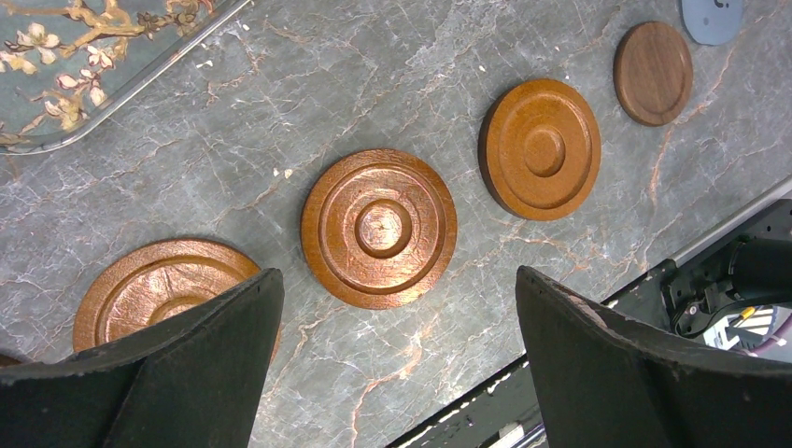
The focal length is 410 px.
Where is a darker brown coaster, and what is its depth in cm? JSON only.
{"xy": [377, 212], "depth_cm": 27.5}
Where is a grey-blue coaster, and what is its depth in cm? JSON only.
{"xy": [721, 22], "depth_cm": 38.4}
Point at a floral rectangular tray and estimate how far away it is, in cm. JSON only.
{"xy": [86, 49], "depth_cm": 21.6}
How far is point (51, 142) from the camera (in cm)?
20.1
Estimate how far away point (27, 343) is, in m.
0.220
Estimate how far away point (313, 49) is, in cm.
25.9
